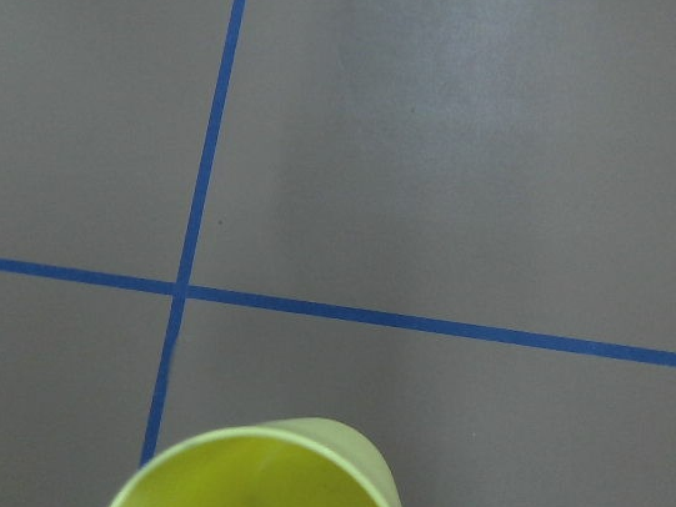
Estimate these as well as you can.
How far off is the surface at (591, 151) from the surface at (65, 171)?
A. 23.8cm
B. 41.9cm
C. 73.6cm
B
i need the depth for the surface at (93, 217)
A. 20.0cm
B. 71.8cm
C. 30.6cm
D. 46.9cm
D
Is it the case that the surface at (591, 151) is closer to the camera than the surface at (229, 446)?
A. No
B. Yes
A
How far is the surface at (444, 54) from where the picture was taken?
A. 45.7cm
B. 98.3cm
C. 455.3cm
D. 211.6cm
A
